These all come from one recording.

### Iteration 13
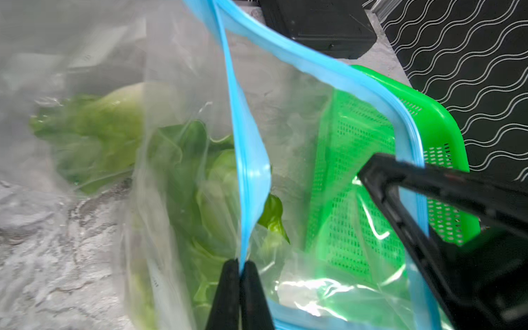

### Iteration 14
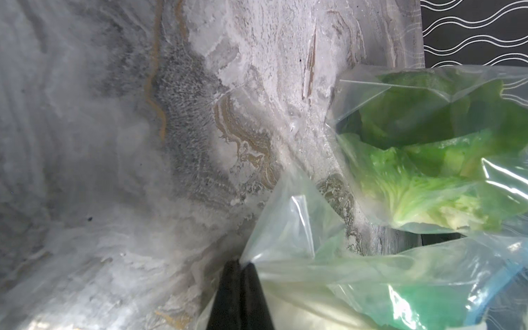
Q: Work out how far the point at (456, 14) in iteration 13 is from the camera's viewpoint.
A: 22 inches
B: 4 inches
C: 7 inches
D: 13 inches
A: A: 22 inches
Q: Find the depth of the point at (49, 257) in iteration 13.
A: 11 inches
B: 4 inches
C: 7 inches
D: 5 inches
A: A: 11 inches

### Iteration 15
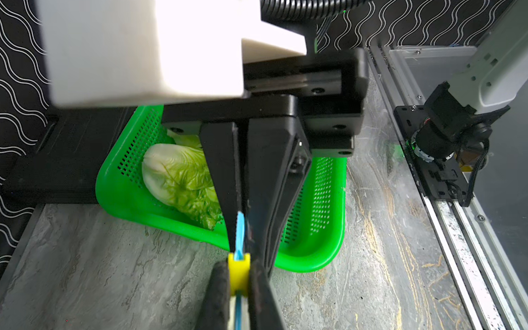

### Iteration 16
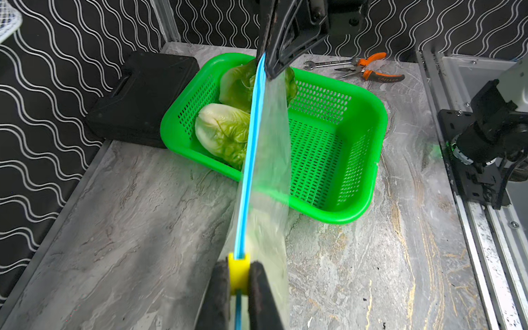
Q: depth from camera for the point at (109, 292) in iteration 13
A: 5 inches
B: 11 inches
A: B: 11 inches
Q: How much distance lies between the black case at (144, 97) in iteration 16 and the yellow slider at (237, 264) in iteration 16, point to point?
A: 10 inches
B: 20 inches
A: B: 20 inches

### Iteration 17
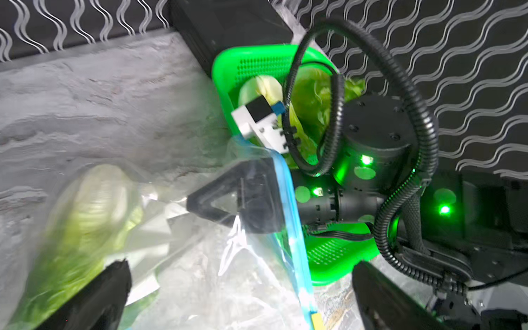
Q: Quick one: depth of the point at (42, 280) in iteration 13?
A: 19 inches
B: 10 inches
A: B: 10 inches
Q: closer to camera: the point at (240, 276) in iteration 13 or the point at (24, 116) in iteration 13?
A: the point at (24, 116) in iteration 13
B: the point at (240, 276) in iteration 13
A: B: the point at (240, 276) in iteration 13
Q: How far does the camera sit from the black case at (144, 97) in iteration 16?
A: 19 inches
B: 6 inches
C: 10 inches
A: A: 19 inches
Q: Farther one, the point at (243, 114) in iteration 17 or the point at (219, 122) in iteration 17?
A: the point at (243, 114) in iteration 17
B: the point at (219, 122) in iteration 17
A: B: the point at (219, 122) in iteration 17
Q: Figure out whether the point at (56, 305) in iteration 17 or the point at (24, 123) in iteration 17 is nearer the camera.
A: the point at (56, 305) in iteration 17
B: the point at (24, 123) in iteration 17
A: A: the point at (56, 305) in iteration 17
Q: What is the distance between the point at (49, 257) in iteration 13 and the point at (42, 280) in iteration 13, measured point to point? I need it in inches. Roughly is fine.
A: 1 inch
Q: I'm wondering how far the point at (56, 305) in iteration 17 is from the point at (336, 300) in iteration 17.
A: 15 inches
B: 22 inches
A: A: 15 inches
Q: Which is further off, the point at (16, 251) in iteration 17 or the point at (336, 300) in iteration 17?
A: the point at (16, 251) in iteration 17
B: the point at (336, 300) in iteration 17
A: B: the point at (336, 300) in iteration 17
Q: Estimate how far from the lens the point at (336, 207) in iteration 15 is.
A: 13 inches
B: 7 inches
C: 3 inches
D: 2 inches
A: A: 13 inches
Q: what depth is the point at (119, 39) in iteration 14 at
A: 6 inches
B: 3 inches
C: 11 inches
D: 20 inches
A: B: 3 inches
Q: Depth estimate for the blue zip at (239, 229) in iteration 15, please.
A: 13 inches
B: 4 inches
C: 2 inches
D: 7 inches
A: B: 4 inches
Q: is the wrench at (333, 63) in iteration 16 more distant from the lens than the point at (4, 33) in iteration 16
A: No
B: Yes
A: B: Yes
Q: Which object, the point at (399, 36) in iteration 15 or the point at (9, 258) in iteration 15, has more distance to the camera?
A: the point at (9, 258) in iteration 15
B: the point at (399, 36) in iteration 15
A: B: the point at (399, 36) in iteration 15
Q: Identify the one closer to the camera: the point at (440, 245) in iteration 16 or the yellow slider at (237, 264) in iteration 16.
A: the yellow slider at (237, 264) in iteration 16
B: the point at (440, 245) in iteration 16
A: A: the yellow slider at (237, 264) in iteration 16
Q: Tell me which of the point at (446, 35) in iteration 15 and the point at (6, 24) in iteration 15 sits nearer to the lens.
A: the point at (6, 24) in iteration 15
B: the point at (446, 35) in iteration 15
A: A: the point at (6, 24) in iteration 15
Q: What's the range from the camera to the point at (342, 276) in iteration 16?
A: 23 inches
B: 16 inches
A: B: 16 inches
